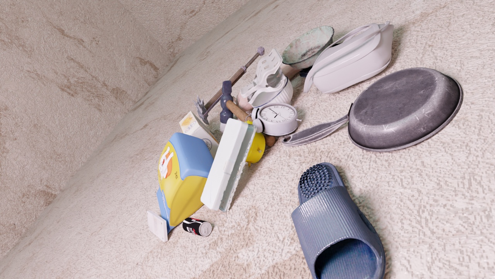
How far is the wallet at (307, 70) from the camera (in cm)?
95.0
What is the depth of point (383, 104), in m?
0.627
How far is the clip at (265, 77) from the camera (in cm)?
91.3
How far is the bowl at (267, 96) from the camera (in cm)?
92.9
